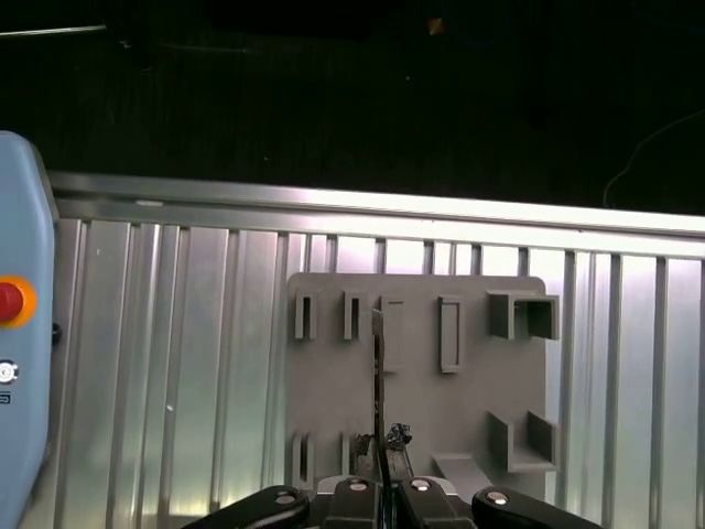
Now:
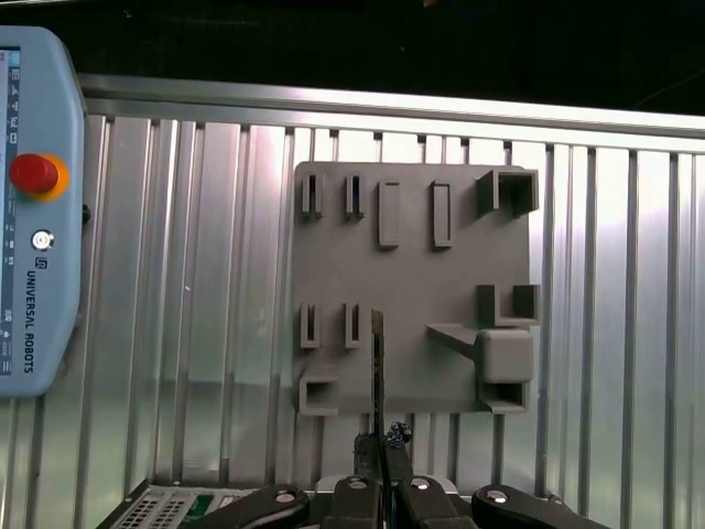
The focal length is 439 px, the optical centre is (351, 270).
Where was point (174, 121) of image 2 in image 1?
[156, 225]
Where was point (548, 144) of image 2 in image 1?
[567, 250]
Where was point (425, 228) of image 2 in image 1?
[431, 349]
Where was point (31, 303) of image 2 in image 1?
out of view
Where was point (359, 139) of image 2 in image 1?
[360, 245]
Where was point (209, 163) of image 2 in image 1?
[194, 272]
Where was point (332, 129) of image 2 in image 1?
[329, 234]
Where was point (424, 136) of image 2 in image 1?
[432, 241]
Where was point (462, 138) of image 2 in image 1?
[473, 244]
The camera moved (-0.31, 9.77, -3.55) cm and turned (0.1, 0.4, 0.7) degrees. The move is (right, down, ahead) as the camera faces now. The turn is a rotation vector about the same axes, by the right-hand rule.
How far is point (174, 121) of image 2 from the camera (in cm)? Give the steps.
In image 1: (156, 225)
Lens distortion: small
Corrected for the turn = (156, 225) rotated by (-0.1, -0.4, -0.7) degrees = (152, 228)
Shift in y = 228 - 121 = 107 px
Pixels from centre = 228 - 270 = -42 px
Depth = (focal length · move down - pixels from centre · move ahead) / shift = (439 · 9.77 - (-42) · (-3.55)) / 107 = (4289.03 - 149.1) / 107 = 4139.93 / 107 = 38.7 cm
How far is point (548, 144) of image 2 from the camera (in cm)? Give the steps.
In image 1: (567, 250)
Lens distortion: small
Corrected for the turn = (567, 250) rotated by (-0.1, -0.4, -0.7) degrees = (563, 248)
Shift in y = 248 - 144 = 104 px
Pixels from centre = 248 - 270 = -22 px
Depth = (focal length · move down - pixels from centre · move ahead) / shift = (439 · 9.77 - (-22) · (-3.55)) / 104 = (4289.03 - 78.1) / 104 = 4210.93 / 104 = 40.5 cm
